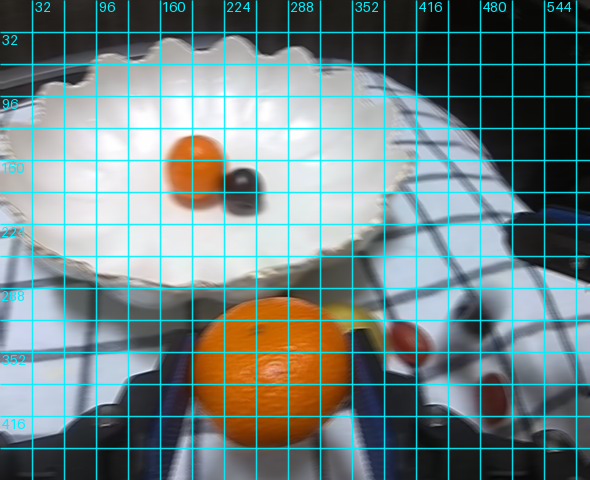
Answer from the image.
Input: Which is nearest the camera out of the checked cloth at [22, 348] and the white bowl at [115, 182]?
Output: checked cloth
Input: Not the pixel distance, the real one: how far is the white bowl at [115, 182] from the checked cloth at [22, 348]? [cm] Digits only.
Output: 14.9
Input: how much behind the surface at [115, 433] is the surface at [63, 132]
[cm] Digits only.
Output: 21.6
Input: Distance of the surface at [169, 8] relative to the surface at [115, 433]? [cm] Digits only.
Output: 71.6
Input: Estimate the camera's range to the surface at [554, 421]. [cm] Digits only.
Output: 19.0
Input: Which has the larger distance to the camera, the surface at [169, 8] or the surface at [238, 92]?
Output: surface at [169, 8]
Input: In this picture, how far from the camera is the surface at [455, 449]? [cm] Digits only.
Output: 6.4
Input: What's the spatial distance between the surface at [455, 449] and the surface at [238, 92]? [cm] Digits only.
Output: 35.1
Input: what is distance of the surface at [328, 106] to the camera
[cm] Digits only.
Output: 33.3
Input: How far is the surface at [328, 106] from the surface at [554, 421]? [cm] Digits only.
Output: 29.1
